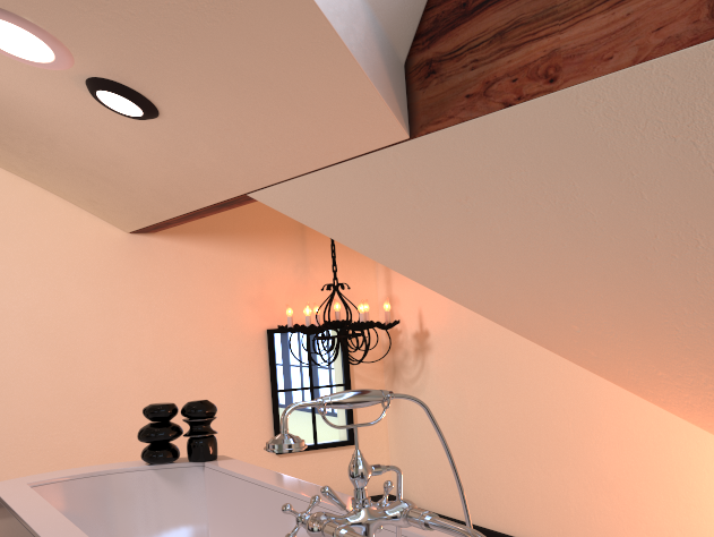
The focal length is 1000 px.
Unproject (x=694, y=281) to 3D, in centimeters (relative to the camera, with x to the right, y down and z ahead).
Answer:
(69, 3, 212)

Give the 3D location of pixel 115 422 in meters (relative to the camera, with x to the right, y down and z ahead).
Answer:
(-1.14, 0.73, 4.67)

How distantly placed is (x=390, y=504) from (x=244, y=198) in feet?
6.54

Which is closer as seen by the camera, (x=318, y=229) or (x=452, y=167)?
(x=452, y=167)

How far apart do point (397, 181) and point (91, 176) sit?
5.96 feet

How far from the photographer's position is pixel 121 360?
15.4ft

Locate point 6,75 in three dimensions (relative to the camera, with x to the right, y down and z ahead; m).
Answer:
(-1.13, -0.62, 3.18)

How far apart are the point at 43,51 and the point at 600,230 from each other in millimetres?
1635

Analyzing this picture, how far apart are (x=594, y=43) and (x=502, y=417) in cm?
278

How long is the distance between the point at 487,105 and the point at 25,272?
9.66 ft

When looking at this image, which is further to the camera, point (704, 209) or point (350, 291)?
point (350, 291)

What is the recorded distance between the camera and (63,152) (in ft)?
12.6

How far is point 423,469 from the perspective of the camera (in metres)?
5.07

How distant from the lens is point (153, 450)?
10.9 feet

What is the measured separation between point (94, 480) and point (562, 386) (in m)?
1.91

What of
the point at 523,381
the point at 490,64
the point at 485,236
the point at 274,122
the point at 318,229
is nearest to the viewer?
the point at 490,64

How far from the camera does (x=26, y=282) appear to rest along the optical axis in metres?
4.51

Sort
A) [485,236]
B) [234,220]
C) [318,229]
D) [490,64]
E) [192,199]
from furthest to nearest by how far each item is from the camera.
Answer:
[234,220]
[192,199]
[318,229]
[485,236]
[490,64]

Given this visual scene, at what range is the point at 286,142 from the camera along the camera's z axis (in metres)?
2.82

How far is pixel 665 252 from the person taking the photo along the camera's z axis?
2.11 metres

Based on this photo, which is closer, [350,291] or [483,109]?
[483,109]

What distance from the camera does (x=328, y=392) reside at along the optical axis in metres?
5.20

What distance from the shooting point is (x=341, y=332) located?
4849mm
